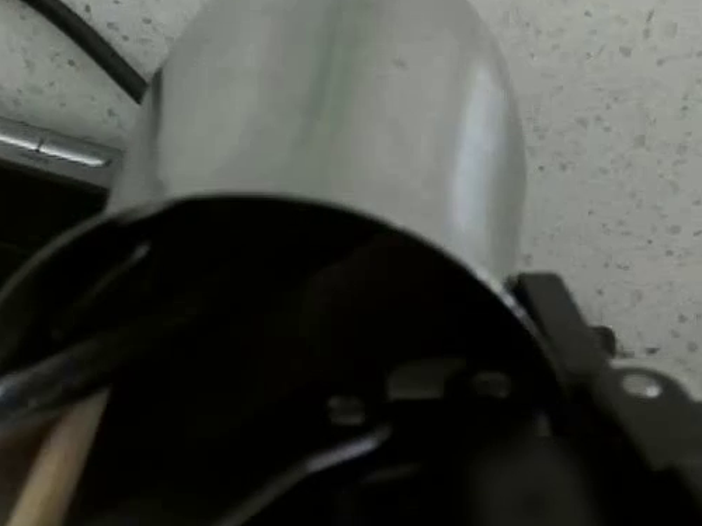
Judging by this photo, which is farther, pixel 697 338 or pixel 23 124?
pixel 697 338

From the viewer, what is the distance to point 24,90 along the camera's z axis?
1.054ft

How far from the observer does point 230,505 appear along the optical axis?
0.340ft

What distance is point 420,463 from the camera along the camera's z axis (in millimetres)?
122

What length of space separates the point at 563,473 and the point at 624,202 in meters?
0.243

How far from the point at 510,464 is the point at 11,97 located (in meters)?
0.260

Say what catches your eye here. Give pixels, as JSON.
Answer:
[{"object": "tumbler", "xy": [332, 83]}]

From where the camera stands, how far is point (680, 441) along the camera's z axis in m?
0.118

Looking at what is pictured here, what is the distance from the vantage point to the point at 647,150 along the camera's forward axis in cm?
32.6

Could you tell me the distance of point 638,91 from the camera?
316 mm

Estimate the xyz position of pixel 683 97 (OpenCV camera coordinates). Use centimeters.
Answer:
(10.1, -5.1, 31.6)

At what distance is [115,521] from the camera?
10.1 cm

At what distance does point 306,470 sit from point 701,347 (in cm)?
28.1

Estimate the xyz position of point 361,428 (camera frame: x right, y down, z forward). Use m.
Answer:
(0.001, 0.019, 0.119)

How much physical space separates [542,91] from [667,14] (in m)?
0.042

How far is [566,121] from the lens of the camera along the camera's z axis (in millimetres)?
322
